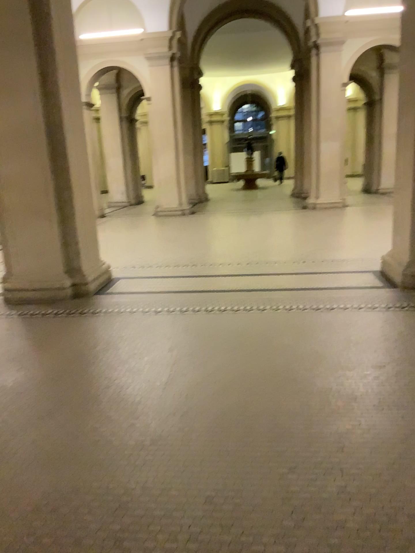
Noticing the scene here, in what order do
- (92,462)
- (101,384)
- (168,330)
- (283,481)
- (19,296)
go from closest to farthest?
(283,481), (92,462), (101,384), (168,330), (19,296)

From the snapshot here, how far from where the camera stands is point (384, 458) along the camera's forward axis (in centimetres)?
212

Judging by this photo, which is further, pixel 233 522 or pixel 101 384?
pixel 101 384

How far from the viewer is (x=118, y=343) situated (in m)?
3.68

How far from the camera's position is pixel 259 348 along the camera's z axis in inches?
137

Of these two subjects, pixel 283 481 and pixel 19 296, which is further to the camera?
pixel 19 296

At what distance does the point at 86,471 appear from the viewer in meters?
2.13

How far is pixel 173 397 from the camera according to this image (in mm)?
2781

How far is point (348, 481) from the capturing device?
1974 millimetres

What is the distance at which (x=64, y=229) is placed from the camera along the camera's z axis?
4898 mm

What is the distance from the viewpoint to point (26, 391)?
9.69ft

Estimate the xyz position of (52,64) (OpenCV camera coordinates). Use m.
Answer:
(-1.59, -2.11, 4.73)

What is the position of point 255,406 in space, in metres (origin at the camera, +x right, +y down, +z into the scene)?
(0.28, 0.78, 2.64)

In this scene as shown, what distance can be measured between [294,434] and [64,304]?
318 centimetres

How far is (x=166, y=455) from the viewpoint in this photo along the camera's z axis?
87.2 inches

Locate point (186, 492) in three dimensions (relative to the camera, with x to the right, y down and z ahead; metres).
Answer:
(-0.09, 0.94, 1.95)

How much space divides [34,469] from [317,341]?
2.21m

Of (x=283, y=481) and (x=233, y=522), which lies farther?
(x=283, y=481)

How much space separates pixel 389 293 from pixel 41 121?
3.98 m

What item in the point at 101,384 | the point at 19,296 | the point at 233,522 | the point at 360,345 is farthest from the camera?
the point at 19,296

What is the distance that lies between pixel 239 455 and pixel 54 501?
844 millimetres

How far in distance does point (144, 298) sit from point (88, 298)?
0.63 m

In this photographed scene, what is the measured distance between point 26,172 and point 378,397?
3.94 m
